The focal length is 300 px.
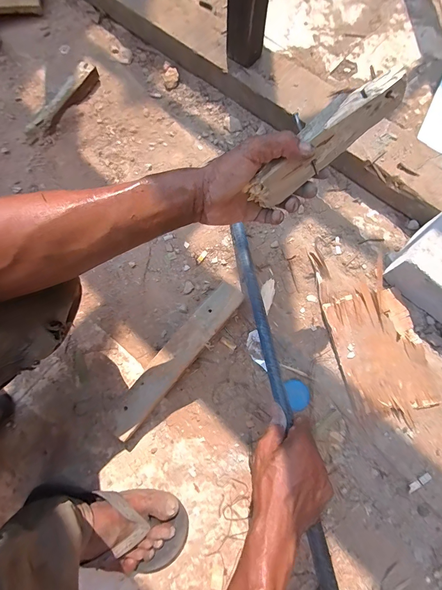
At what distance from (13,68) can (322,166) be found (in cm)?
84.5

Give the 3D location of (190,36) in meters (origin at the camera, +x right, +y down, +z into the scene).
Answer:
(-0.070, -0.586, 0.671)

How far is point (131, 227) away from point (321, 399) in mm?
440

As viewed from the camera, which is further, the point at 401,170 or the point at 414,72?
the point at 414,72

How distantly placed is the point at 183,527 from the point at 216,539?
0.063m

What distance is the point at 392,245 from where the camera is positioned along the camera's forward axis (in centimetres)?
60.3

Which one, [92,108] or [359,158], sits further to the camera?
[92,108]

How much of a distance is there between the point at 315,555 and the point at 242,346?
0.309m

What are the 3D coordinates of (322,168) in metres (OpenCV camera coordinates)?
(0.114, -0.142, 0.332)

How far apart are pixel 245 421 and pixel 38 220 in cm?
45.6

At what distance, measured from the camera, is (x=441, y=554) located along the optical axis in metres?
0.472

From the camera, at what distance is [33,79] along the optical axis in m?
0.715

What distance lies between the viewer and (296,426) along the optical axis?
1.260 ft

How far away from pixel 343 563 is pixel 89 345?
22.28 inches

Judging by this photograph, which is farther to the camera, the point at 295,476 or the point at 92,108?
the point at 92,108

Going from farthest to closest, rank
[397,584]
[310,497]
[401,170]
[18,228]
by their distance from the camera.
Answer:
[401,170]
[397,584]
[310,497]
[18,228]

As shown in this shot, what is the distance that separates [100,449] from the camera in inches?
20.35

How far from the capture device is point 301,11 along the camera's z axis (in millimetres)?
776

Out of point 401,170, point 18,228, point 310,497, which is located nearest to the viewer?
point 18,228

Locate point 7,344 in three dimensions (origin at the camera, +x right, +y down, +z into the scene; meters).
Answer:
(-0.222, 0.051, 0.307)

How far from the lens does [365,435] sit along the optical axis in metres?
0.513

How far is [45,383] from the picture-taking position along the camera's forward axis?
0.540 meters

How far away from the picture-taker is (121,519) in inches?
17.47
